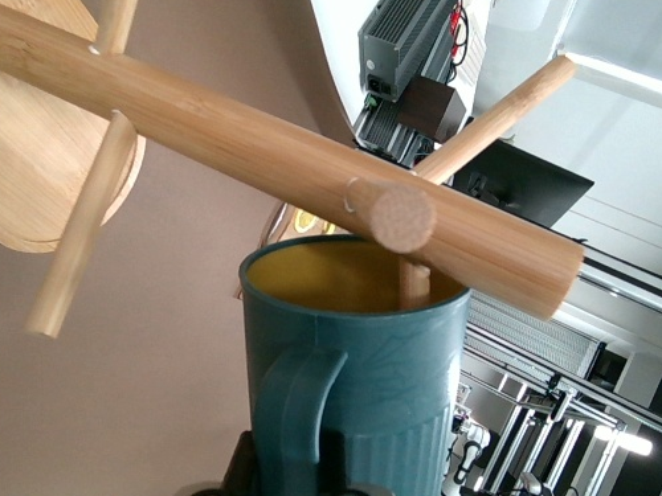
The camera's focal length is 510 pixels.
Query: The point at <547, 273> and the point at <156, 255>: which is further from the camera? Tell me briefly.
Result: The point at <156, 255>, it's more distant.
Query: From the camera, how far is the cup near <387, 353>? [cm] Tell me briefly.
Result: I'd say 13.6 cm.
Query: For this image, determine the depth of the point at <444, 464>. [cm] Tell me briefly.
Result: Looks like 16.9 cm.
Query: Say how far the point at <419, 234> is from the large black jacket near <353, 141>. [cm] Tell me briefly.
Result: This photo doesn't show any large black jacket.
